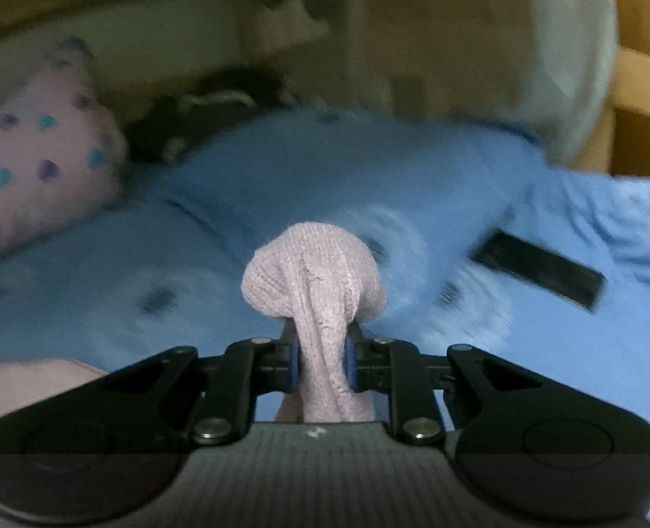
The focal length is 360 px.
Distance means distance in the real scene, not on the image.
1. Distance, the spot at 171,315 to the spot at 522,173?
0.439 meters
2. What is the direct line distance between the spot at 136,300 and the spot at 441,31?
0.615 meters
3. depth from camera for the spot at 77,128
0.519 meters
